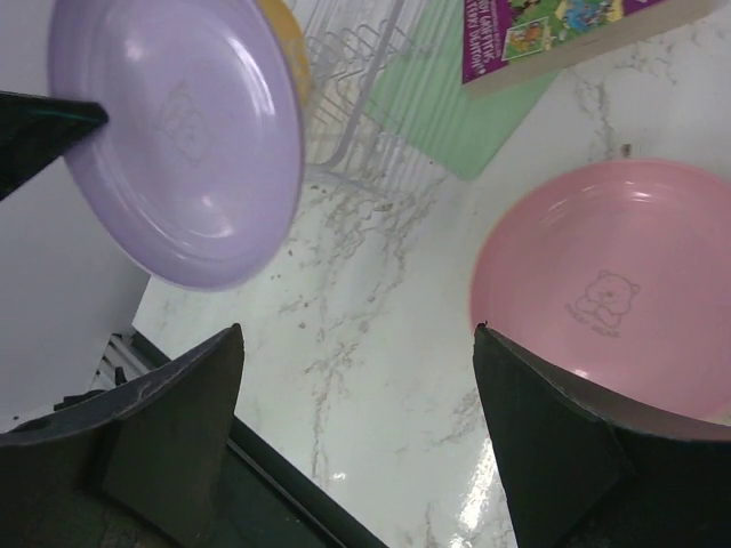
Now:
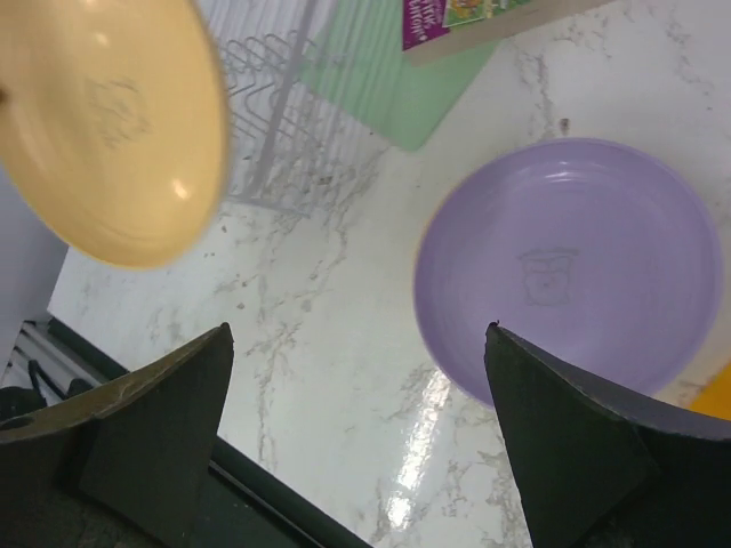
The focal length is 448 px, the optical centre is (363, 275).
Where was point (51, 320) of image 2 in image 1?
[135, 333]
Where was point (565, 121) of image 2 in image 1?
[627, 147]
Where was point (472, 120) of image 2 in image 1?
[530, 148]
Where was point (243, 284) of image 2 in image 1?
[305, 305]
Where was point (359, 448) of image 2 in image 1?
[409, 470]
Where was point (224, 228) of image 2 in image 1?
[290, 252]
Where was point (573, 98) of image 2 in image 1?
[636, 124]
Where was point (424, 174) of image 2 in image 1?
[481, 200]
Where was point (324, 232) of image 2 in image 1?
[383, 256]
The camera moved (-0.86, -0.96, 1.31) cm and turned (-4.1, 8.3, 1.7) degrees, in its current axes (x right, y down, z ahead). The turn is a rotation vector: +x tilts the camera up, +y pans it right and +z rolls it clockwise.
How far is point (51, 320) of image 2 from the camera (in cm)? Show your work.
Match in image 1: (135, 333)
Lens distortion: small
Without the rotation = (135, 333) rotated by (4.1, -8.3, -1.7) degrees = (50, 313)
Disparity in y = 313 - 320 = -7 px, too small to triangulate
Depth: about 71.4 cm
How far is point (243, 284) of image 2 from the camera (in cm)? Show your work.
Match in image 1: (305, 305)
Lens distortion: small
Without the rotation = (305, 305) rotated by (4.1, -8.3, -1.7) degrees = (238, 276)
Disparity in y = 276 - 284 = -8 px, too small to triangulate
Depth: about 50.8 cm
